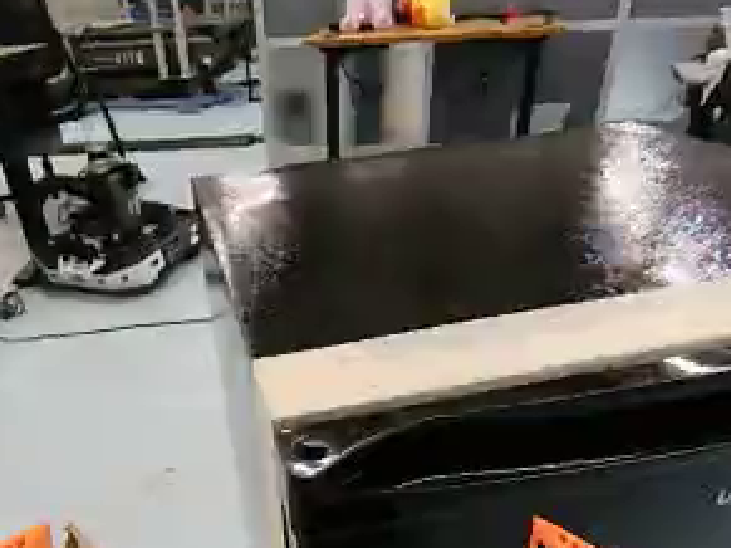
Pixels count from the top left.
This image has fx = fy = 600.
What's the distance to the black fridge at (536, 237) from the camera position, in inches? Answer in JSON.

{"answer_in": 15.5}

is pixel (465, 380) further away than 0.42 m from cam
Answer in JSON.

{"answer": false}

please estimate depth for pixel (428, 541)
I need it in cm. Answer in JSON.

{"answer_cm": 23.6}

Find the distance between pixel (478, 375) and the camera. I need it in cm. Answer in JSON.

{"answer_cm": 25.2}

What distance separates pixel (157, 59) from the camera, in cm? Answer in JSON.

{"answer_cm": 552.5}

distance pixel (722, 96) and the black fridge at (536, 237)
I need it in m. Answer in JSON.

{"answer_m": 1.750}

